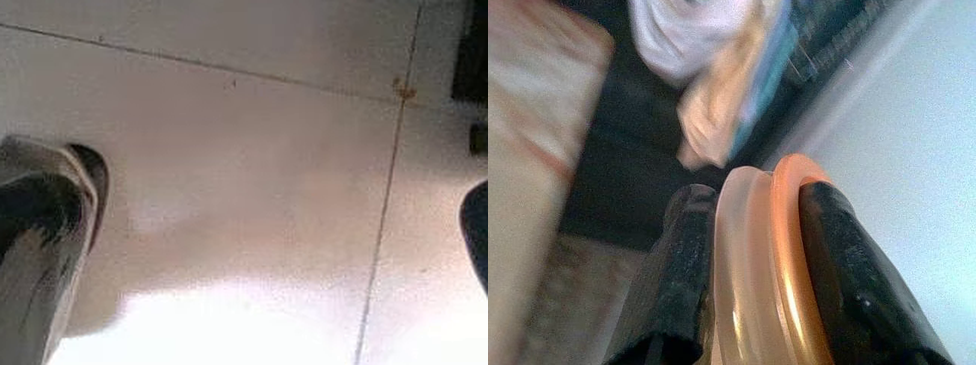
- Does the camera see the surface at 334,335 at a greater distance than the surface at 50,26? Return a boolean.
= True
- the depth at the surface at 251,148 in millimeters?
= 656
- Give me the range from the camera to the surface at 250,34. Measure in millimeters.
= 638
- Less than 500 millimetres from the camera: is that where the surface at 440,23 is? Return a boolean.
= False
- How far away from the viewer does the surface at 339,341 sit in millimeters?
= 700
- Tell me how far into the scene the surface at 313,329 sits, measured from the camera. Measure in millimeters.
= 693
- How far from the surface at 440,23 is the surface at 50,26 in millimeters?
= 419
